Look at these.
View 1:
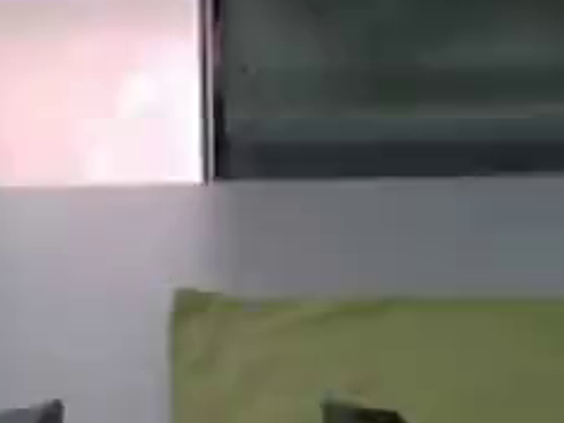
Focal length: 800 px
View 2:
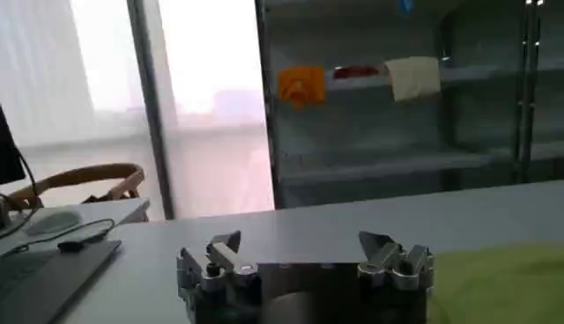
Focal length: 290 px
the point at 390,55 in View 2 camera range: 1.5 m
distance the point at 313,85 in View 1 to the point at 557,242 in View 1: 0.9 m
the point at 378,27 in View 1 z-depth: 1.6 m
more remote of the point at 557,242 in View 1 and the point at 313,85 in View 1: the point at 313,85 in View 1
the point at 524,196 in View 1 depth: 0.7 m
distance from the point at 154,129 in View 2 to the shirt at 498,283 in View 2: 1.8 m
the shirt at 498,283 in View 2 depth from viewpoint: 0.3 m
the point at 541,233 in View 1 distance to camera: 0.6 m
